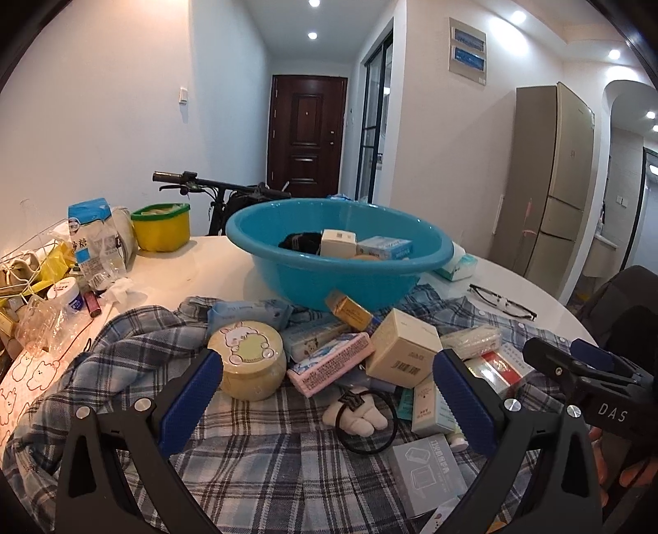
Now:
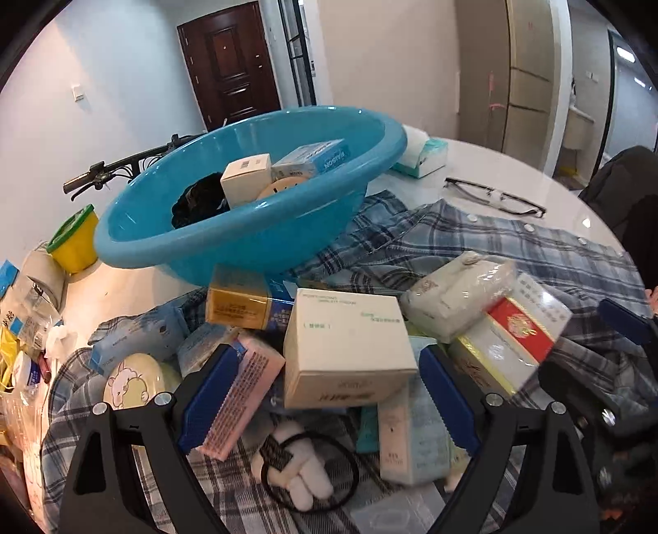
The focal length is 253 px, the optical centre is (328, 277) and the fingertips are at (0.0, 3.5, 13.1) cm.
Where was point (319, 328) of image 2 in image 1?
[404, 325]
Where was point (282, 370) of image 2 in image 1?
[373, 352]
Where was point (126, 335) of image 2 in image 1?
[252, 306]
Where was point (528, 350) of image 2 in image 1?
[504, 378]
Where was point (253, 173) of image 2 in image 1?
[345, 243]
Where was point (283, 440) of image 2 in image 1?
[358, 392]
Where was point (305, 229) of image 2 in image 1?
[378, 289]
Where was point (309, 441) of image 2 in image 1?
[373, 397]
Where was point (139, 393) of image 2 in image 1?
[258, 343]
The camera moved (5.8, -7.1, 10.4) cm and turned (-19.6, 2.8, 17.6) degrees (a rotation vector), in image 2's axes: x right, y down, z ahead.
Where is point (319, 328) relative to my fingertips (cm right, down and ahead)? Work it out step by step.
In image 1: (404, 325)
Lens distortion: small
Corrected for the turn = (404, 325) rotated by (19.6, -2.8, -17.6) degrees = (389, 215)
Disparity in y = 215 − 328 = -113 px
Pixels from centre = 215 − 277 = -62 px
Depth = (focal length × move down − pixels from centre × move ahead) ÷ disparity = (253 × (-7.1) − (-62) × 10.4) ÷ (-113) = (-1796.3 − (-644.8)) ÷ (-113) = -1151.5 ÷ (-113) = 10.2 cm
Right of the camera = (x − centre x) × depth ÷ focal length = (319 − 328) × 10.2 ÷ 253 = -0.4 cm
Down from the camera = (y − centre y) × depth ÷ focal length = (328 − 277) × 10.2 ÷ 253 = 2.1 cm
Offset = (right, down, depth) − fingertips = (-0.4, 2.1, 10.2) − (0.0, 3.5, 13.1) = (-0.4, -1.4, -2.9) cm
Is that point where the fingertips would close? no
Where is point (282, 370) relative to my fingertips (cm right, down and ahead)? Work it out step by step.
In image 1: (373, 352)
Lens distortion: small
Corrected for the turn = (373, 352) rotated by (19.6, -2.8, -17.6) degrees = (366, 250)
Disparity in y = 250 − 370 = -120 px
Pixels from centre = 250 − 277 = -27 px
Depth = (focal length × move down − pixels from centre × move ahead) ÷ disparity = (253 × (-7.1) − (-27) × 10.4) ÷ (-120) = (-1796.3 − (-280.8)) ÷ (-120) = -1515.5 ÷ (-120) = 12.6 cm
Right of the camera ≈ -2.4 cm
Down from the camera ≈ 5.0 cm
Offset = (right, down, depth) − fingertips = (-2.4, 5.0, 12.6) − (0.0, 3.5, 13.1) = (-2.4, 1.5, -0.5) cm
Is that point where the fingertips would close? maybe
